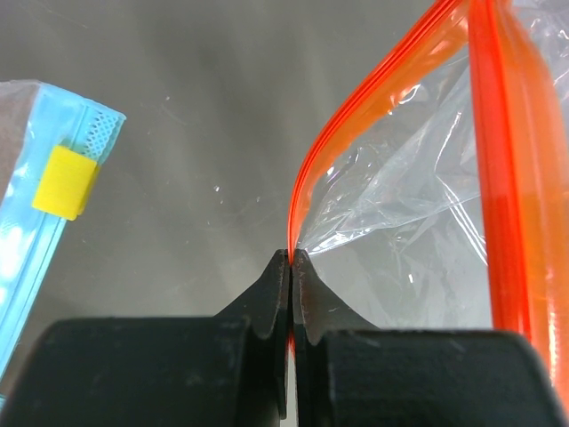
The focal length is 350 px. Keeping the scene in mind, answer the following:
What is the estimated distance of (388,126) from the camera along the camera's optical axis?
186 mm

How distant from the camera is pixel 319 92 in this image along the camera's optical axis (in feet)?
0.548

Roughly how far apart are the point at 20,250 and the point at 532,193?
124mm

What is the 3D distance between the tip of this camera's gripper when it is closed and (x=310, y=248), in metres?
0.047

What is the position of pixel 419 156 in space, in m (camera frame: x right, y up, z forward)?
(0.074, 0.033, 0.198)

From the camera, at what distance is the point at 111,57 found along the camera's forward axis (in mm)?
135

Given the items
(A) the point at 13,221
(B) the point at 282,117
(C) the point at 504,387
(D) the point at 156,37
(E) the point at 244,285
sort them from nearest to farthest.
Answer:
(C) the point at 504,387, (A) the point at 13,221, (D) the point at 156,37, (B) the point at 282,117, (E) the point at 244,285

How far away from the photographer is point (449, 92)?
0.619ft

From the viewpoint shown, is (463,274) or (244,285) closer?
(244,285)

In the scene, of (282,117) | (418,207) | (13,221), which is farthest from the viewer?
(418,207)

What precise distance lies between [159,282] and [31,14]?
0.393 ft

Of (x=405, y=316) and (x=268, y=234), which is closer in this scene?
(x=268, y=234)

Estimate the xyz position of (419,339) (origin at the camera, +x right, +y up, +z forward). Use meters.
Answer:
(0.012, -0.012, 0.033)

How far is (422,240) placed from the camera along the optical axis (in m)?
0.220

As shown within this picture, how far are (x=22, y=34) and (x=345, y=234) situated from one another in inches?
6.59

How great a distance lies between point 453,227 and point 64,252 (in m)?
0.218

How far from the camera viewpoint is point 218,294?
0.611 ft

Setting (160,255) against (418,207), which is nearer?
(160,255)

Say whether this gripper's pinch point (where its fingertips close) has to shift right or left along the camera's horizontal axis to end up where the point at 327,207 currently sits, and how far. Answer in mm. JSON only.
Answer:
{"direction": "right", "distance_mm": 20}

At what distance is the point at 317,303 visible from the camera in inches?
3.49

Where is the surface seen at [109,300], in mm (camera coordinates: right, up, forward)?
(-87, -42, 168)

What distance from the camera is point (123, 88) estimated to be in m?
0.140

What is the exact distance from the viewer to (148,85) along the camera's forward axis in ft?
0.468

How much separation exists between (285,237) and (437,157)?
0.329 ft

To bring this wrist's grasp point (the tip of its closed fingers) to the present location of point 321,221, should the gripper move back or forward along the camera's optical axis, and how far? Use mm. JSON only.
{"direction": "forward", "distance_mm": 41}

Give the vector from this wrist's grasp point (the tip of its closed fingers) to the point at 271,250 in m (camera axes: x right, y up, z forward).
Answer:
(-0.010, 0.000, 0.038)

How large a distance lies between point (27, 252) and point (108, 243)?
8.7cm
